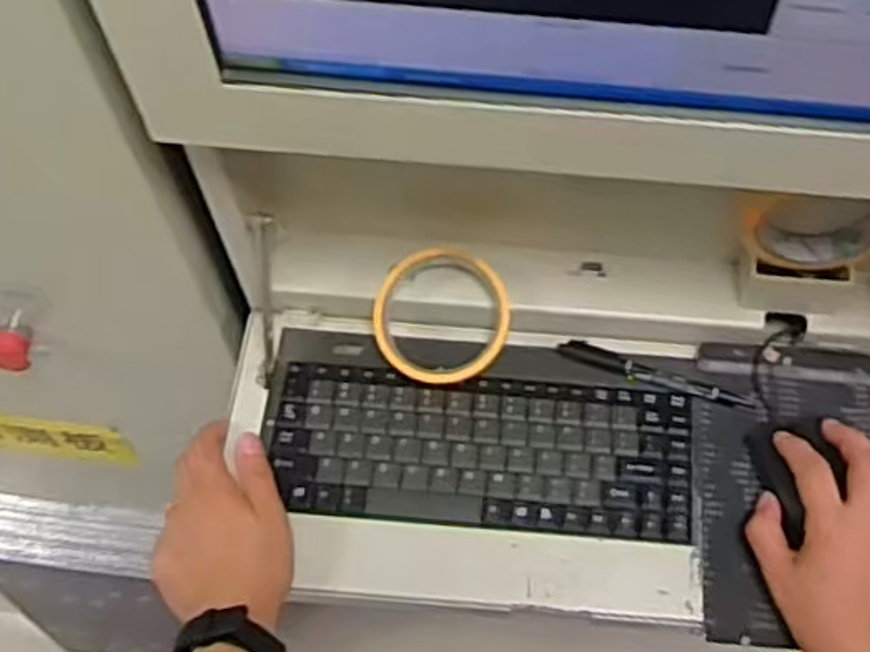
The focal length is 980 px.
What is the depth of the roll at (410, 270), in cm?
65.5
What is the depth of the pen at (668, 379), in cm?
66.2
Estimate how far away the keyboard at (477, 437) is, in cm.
64.8
